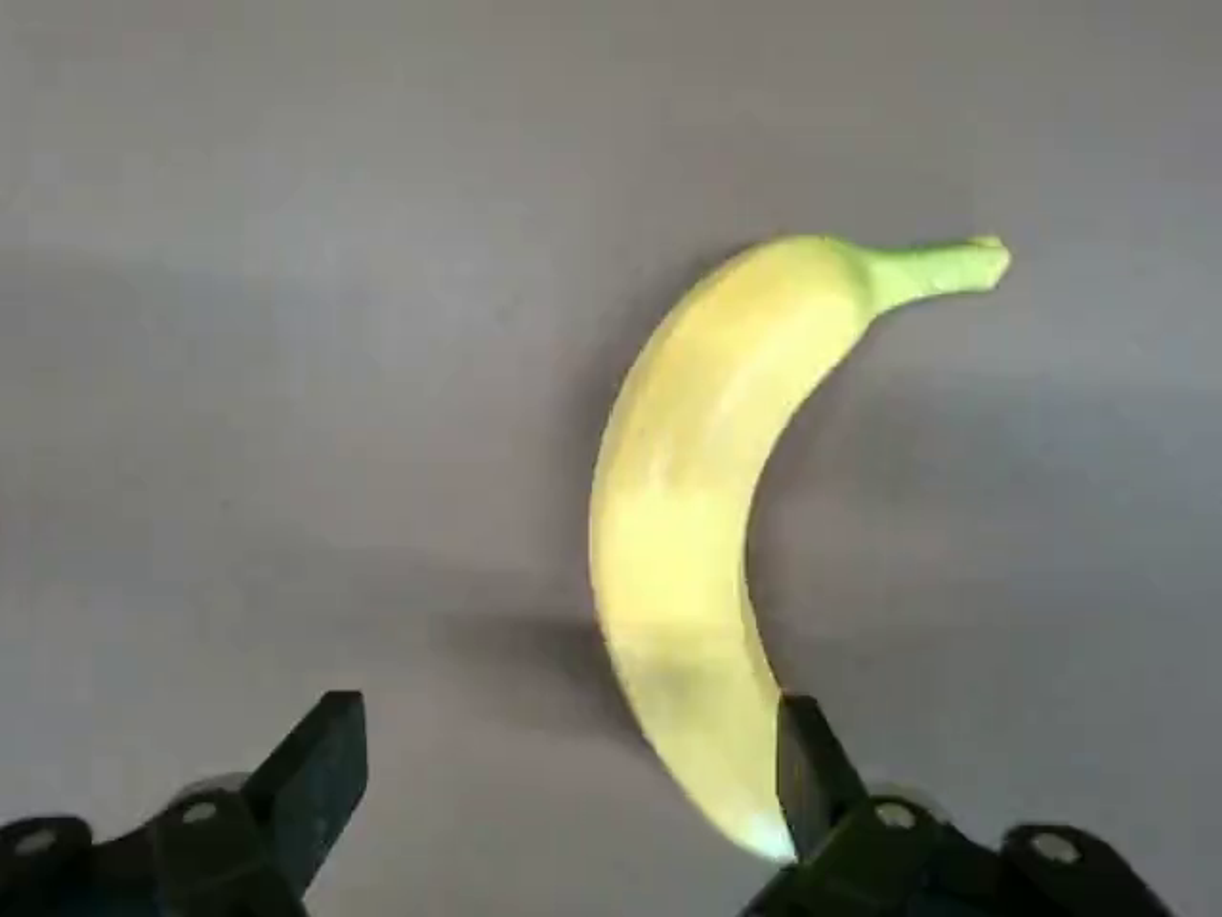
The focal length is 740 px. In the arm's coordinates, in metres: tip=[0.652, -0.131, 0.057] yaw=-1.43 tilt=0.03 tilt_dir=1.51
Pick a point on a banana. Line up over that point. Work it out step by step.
Banana: at (715, 554)
Where the gripper would land: (593, 622)
Offset right in the image ≈ 0.032 m
Offset up in the image ≈ 0.027 m
Image right, in the arm's axes = (cos(yaw), sin(yaw)) = (cos(-1.43), sin(-1.43)) = (0.140, -0.990)
Image up, in the arm's axes = (-sin(yaw), cos(yaw)) = (0.990, 0.140)
Move = offset right · image right + offset up · image up = 0.032 · (0.140, -0.990) + 0.027 · (0.990, 0.140) = (0.031, -0.028) m
Goal = tip + move = (0.652, -0.131) + (0.031, -0.028) = (0.683, -0.159) m
Length of the move = √(0.031² + (-0.028)²) = 0.042 m
Lined up before moving (within 0.02 m)? 0.042 ≥ 0.02, so no
